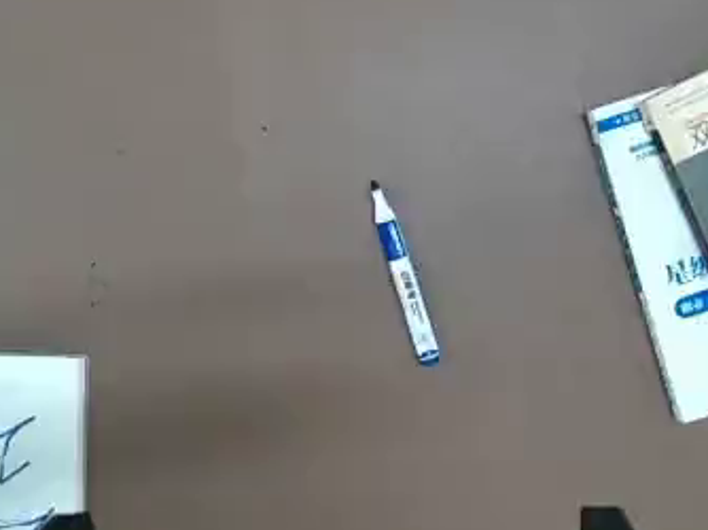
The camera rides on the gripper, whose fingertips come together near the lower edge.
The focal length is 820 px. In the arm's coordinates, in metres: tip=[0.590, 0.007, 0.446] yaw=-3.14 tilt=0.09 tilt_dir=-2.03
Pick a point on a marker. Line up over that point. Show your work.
Marker: pixel (408, 274)
Going straight down, the gripper lands at: (358, 279)
Error right in the image: about 0.036 m
Error up in the image: about 0.004 m
Image right, in the arm's axes = (cos(yaw), sin(yaw)) = (cos(-3.14), sin(-3.14)) = (-1.000, -0.002)
Image up, in the arm's axes = (-sin(yaw), cos(yaw)) = (0.002, -1.000)
Move = error right * image right + error up * image up = 0.036 * (-1.000, -0.002) + 0.004 * (0.002, -1.000) = (-0.036, -0.004) m
Goal = tip + move = (0.590, 0.007) + (-0.036, -0.004) = (0.554, 0.003) m
Distance to move = sqrt((-0.036)^2 + (-0.004)^2) = 0.036 m
Lined up before the move (within 0.02 m)? 0.036 >= 0.02, so no
